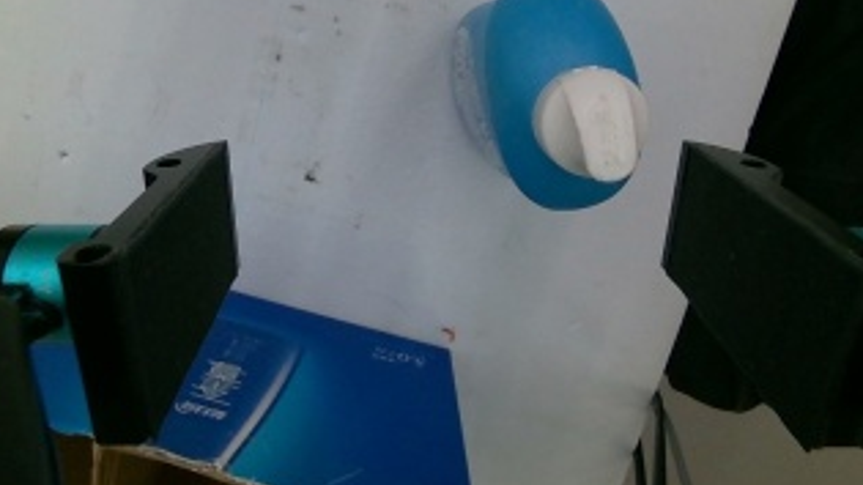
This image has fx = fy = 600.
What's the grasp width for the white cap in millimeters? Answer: ~32 mm.
